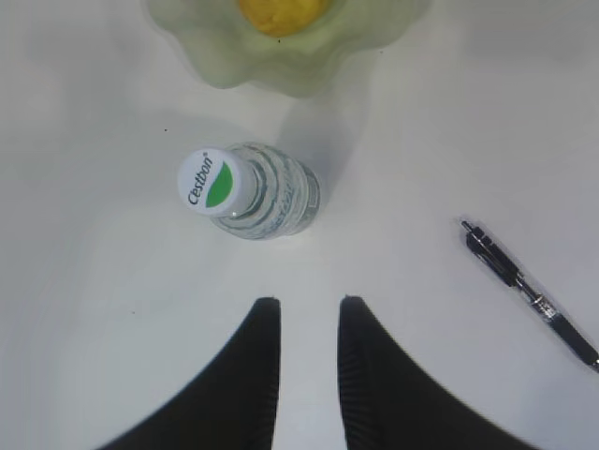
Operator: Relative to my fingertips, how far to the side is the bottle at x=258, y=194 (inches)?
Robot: left: 0.9 inches
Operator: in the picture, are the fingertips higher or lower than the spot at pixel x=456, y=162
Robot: lower
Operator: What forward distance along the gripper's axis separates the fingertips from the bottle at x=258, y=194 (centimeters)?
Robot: approx. 11.2 centimeters
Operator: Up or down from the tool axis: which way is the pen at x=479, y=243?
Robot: down
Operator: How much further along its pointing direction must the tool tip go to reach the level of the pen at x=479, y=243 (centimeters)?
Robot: approx. 21.4 centimeters
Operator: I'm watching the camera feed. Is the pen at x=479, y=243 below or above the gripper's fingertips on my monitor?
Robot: above
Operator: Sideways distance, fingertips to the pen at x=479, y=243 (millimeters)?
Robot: right: 131 millimeters
